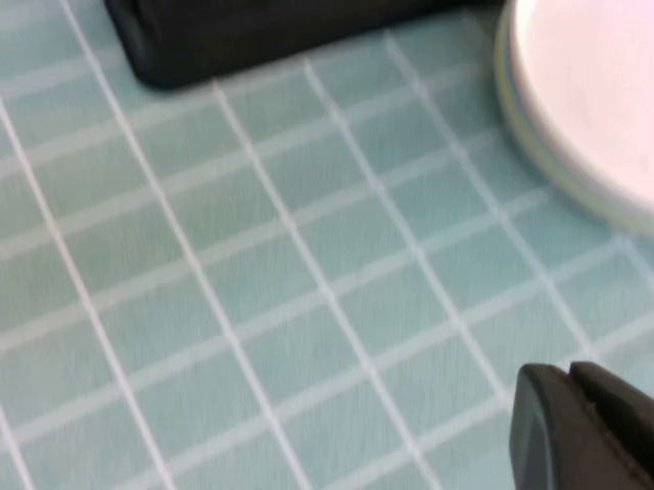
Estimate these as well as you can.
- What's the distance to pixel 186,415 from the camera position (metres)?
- About 0.267m from the camera.
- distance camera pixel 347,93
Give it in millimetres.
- That's 329mm.
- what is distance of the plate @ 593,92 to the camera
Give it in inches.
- About 12.8in.
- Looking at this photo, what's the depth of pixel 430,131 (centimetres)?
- I'd say 32.4cm.
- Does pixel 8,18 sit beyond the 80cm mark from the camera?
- no
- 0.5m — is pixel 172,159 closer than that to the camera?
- yes
